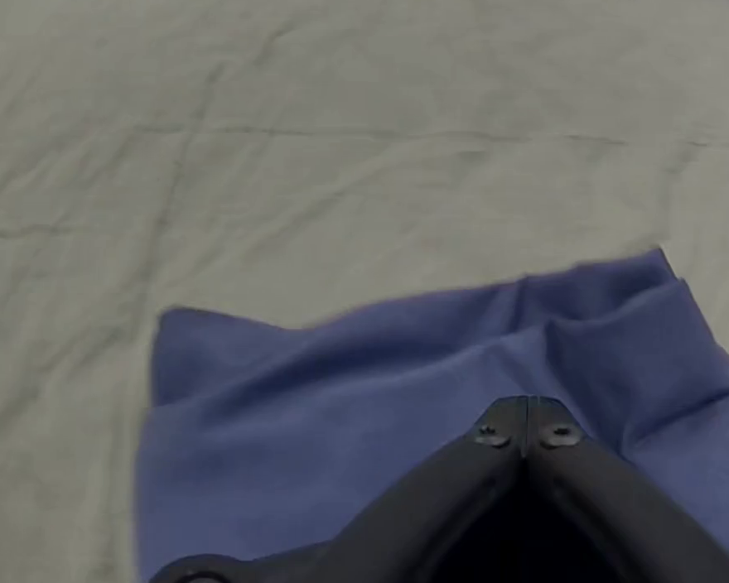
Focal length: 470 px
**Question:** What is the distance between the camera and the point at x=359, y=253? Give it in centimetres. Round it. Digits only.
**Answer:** 23

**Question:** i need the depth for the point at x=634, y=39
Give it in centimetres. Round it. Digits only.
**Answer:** 36

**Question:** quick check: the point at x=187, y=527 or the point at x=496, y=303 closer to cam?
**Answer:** point at x=187, y=527

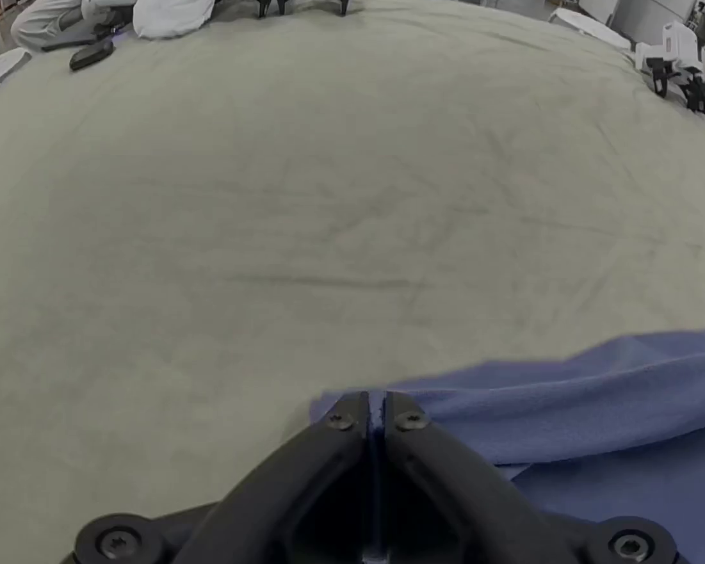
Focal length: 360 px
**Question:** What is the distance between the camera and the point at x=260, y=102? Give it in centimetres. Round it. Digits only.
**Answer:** 37

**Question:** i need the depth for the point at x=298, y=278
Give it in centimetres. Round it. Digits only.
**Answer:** 25

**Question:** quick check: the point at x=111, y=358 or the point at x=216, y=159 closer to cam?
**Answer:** point at x=111, y=358

